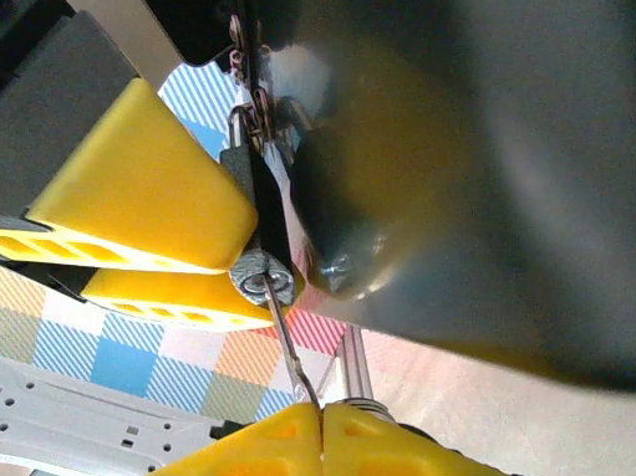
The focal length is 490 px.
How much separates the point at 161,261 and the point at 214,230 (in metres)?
0.012

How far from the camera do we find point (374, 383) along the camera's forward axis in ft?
1.725

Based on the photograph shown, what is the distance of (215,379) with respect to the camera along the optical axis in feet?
2.436

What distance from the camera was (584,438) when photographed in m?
0.228

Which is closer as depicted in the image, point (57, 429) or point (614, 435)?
point (614, 435)

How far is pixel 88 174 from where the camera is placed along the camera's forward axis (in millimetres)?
88

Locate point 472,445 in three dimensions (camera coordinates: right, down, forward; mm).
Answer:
(100, 134, 313)

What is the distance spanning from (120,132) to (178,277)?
0.054m

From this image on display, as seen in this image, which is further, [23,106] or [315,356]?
[315,356]

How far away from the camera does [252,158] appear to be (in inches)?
4.42

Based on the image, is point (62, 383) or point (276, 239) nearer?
point (276, 239)

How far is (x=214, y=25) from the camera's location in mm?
161

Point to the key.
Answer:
(291, 358)

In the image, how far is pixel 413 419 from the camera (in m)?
0.407

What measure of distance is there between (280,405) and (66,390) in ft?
1.392

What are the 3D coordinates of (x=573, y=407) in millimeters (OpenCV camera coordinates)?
(127, 85, 242)

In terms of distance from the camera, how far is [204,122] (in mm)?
610

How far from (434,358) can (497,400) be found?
0.104 m
